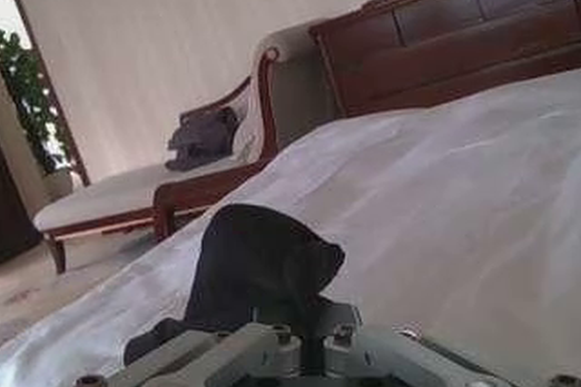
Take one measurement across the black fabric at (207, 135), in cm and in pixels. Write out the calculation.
Physical span ≈ 37.2 cm
Opposite edges: (169, 148), (237, 126)
Apparent span = √((237 - 169)² + (148 - 126)²) = 71 px
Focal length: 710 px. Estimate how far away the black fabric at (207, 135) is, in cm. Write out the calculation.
Depth = focal length × physical span / apparent span = 710 × 37.2 / 71 = 372.0 cm
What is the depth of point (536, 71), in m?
2.827
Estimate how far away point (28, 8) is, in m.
4.571
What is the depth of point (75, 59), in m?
4.508
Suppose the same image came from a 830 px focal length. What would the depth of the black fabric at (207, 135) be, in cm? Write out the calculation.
Depth = focal length × physical span / apparent span = 830 × 37.2 / 71 = 434.9 cm
